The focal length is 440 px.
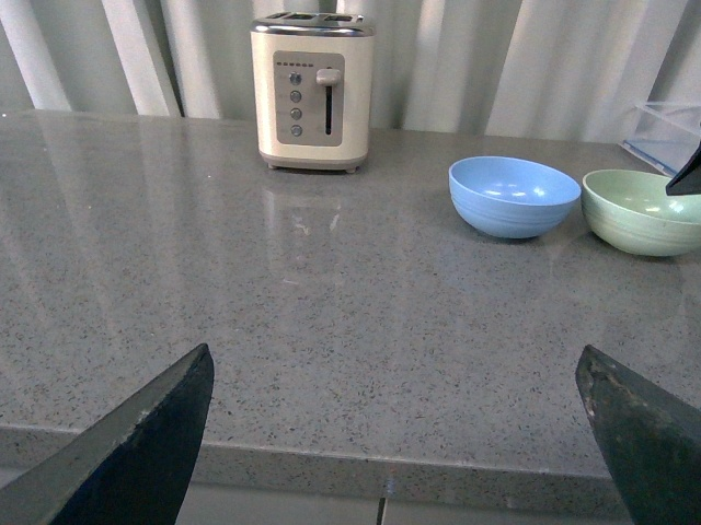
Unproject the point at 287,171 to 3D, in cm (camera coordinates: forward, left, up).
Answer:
(60.8, 8.7, 13.6)

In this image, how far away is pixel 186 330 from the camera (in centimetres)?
32.1

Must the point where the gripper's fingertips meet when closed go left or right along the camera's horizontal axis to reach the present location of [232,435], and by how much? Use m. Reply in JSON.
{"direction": "left", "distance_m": 0.076}

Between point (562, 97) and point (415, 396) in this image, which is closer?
point (415, 396)

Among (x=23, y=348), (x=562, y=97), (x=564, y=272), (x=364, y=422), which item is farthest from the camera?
(x=562, y=97)

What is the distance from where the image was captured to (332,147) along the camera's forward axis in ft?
1.829

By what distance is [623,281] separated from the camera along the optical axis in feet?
1.302

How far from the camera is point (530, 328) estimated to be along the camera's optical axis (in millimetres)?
336

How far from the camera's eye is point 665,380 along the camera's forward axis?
0.295m

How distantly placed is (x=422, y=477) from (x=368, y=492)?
1.29 inches

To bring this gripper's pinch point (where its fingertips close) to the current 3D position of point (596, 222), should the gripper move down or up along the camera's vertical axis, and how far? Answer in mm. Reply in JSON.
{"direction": "up", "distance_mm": 68}

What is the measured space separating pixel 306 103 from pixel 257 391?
374mm

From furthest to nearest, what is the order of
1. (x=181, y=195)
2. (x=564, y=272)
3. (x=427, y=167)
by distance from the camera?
1. (x=427, y=167)
2. (x=181, y=195)
3. (x=564, y=272)

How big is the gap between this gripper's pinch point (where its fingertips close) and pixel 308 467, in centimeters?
17.2

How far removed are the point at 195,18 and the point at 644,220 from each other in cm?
72.0

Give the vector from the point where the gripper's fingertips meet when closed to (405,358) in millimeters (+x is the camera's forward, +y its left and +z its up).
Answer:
(202, -30, -41)

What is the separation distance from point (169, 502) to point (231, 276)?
31.4 centimetres

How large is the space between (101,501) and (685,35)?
0.957 meters

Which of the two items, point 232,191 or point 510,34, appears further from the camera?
point 510,34

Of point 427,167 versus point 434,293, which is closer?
point 434,293

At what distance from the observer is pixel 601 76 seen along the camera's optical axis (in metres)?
0.742

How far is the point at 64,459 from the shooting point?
0.212 feet

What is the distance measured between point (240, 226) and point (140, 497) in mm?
410

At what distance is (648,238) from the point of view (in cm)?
40.0

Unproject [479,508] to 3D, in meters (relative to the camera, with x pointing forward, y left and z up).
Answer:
(0.247, -0.073, -0.136)

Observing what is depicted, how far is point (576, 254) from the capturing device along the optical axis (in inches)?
17.17

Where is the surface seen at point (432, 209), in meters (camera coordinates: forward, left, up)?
(0.516, -0.096, 0.070)
